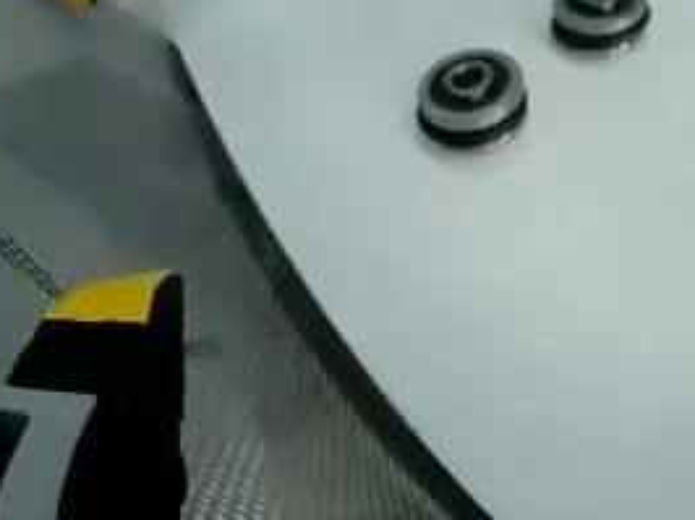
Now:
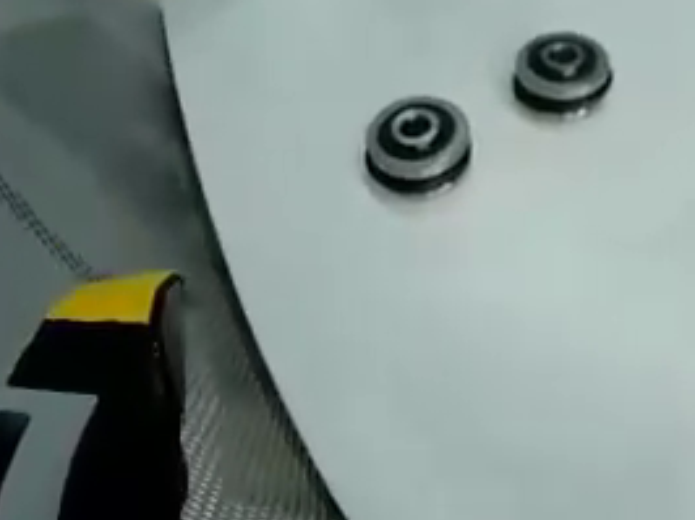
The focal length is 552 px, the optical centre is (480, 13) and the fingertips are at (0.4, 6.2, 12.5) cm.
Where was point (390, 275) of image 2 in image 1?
[465, 230]
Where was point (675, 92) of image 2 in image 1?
out of view
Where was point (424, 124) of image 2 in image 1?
[477, 75]
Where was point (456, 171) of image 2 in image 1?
[514, 119]
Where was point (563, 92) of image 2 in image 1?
[603, 27]
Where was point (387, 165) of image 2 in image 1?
[443, 120]
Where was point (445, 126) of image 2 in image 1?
[499, 75]
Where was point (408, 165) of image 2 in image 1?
[465, 117]
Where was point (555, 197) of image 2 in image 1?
[617, 129]
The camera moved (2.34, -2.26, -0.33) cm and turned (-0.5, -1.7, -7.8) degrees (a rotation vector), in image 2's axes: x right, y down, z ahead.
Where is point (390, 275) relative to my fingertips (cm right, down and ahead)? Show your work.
Match in image 1: (465, 230)
Lens distortion: too large to triangulate
Depth ~ 18.0 cm
Right of the camera ~ -3.2 cm
Down from the camera ~ 9.4 cm
From the fingertips = (right, down, depth) - fingertips = (-3.2, 9.4, 18.0) - (0.4, 6.2, 12.5) = (-3.6, 3.2, 5.5) cm
Would closing now pinch that exact spot? no
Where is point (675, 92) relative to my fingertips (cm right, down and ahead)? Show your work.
Match in image 1: out of view, so can't triangulate
Depth ~ 24.4 cm
Right of the camera ~ 9.1 cm
Down from the camera ~ 3.7 cm
From the fingertips = (right, down, depth) - fingertips = (9.1, 3.7, 24.4) - (0.4, 6.2, 12.5) = (8.7, -2.5, 11.9) cm
Would closing now pinch that exact spot? no
